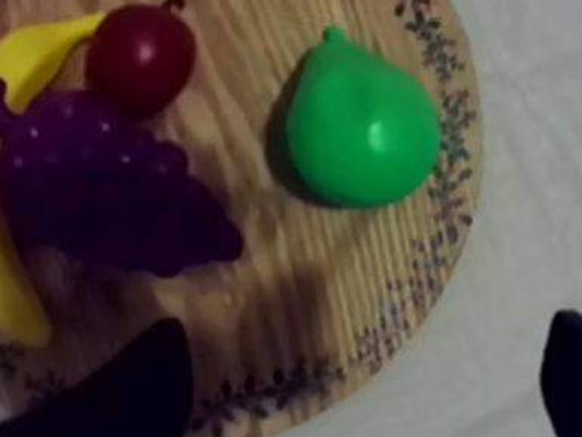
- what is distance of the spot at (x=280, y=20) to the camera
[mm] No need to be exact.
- 297 mm
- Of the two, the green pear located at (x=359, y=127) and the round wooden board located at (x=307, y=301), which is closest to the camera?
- the green pear
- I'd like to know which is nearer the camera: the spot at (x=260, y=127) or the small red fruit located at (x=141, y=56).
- the small red fruit located at (x=141, y=56)
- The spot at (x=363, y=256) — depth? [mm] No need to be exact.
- 300 mm
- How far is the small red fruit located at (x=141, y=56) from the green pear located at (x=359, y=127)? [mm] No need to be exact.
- 97 mm
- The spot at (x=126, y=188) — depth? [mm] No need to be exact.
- 231 mm
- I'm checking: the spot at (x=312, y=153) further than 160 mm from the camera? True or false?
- true
